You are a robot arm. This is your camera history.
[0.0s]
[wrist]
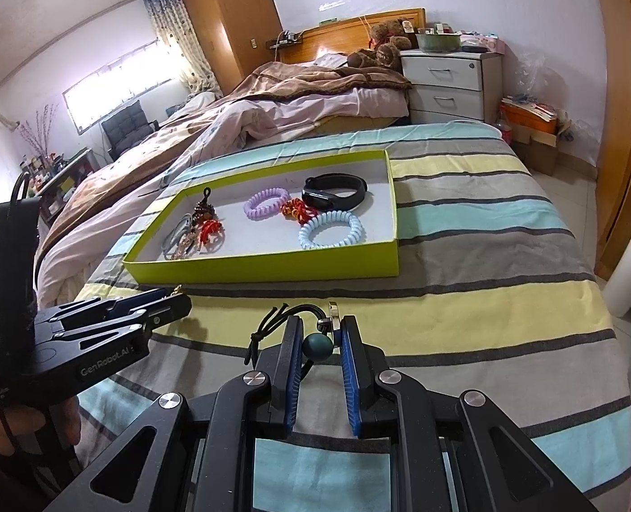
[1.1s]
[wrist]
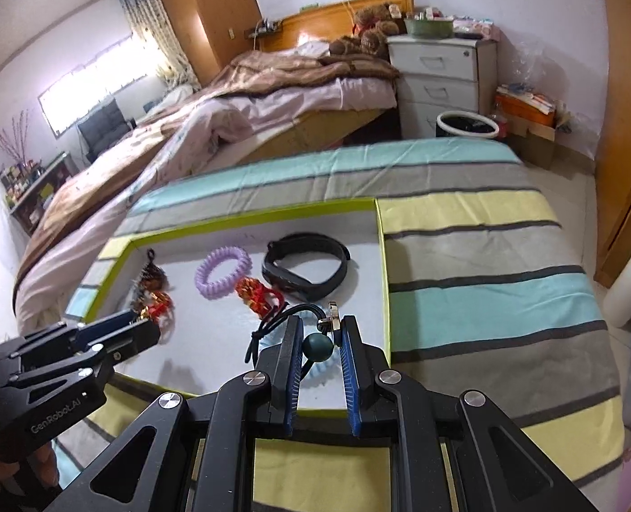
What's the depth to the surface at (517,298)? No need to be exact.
roughly 15 centimeters
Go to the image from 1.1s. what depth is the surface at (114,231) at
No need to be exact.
roughly 56 centimeters
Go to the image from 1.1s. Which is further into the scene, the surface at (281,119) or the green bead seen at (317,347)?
the surface at (281,119)
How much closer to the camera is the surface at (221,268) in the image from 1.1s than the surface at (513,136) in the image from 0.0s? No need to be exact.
74 centimeters
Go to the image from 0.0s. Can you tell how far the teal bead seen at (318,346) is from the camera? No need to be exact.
roughly 11 centimeters
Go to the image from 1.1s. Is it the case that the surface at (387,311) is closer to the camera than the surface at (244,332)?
yes
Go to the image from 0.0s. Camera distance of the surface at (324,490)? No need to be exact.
roughly 10 centimeters
